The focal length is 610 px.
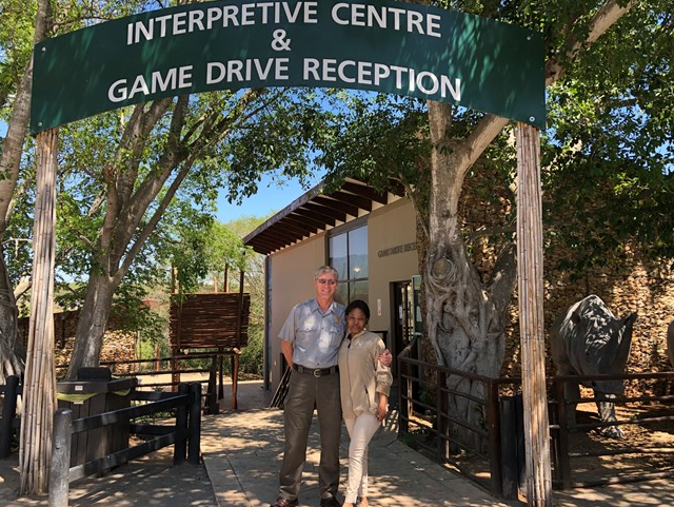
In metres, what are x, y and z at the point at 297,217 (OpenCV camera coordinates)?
(-1.21, -1.10, 18.69)

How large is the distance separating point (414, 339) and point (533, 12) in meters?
5.70

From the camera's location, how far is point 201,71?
213 inches

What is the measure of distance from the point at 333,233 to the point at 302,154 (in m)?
7.90

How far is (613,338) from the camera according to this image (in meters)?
8.03

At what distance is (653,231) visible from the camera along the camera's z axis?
7.84 meters

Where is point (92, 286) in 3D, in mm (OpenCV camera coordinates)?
(-3535, 471, 8811)

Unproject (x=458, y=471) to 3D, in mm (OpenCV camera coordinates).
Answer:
(1245, 2230, 6234)

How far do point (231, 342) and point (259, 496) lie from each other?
10.7 meters

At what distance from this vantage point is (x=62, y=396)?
20.0 ft

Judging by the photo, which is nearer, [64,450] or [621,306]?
[64,450]

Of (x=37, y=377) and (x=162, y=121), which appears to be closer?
(x=37, y=377)

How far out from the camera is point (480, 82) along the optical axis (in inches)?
216

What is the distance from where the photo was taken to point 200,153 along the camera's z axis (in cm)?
972

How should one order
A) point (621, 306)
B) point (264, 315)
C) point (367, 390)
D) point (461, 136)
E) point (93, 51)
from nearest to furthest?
point (367, 390)
point (93, 51)
point (461, 136)
point (621, 306)
point (264, 315)

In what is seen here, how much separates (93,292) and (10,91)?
3.58m

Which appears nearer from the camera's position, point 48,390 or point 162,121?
point 48,390

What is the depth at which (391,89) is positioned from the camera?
5336 millimetres

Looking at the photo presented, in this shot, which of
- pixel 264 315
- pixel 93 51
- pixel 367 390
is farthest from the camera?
pixel 264 315

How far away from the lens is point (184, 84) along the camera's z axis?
5406 millimetres

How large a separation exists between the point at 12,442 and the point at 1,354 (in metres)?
1.13

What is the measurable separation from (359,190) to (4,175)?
8.37 meters

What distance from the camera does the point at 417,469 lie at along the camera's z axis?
6.34 meters
